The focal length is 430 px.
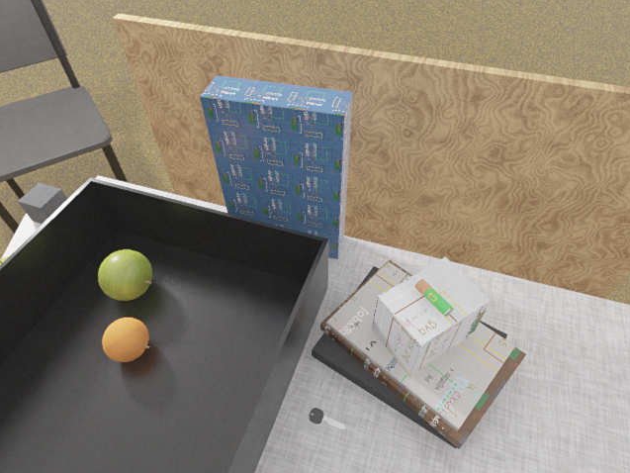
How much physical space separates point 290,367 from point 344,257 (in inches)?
9.01

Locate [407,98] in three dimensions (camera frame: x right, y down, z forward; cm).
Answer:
(16.2, -24.1, 75.0)

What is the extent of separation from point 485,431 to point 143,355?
46.9cm

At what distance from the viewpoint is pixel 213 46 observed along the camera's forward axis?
31.50 inches

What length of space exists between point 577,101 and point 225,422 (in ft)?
2.272

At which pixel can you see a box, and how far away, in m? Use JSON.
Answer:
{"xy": [282, 153], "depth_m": 0.580}

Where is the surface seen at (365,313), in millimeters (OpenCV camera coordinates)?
(71, 107, 601)

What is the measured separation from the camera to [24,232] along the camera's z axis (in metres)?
0.773

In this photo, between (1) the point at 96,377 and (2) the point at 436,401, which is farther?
(1) the point at 96,377

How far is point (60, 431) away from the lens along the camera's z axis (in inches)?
21.47

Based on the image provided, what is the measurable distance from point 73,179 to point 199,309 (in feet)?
5.485

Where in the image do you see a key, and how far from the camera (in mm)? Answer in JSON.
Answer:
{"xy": [322, 418], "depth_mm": 553}

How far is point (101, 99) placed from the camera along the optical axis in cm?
243.5

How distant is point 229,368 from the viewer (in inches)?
23.52

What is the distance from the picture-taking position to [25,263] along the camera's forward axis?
1.976ft

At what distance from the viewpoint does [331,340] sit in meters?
0.603

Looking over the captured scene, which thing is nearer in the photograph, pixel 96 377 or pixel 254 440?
pixel 254 440

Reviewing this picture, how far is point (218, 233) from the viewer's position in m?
0.667

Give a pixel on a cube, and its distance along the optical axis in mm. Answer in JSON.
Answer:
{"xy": [42, 202], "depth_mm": 748}
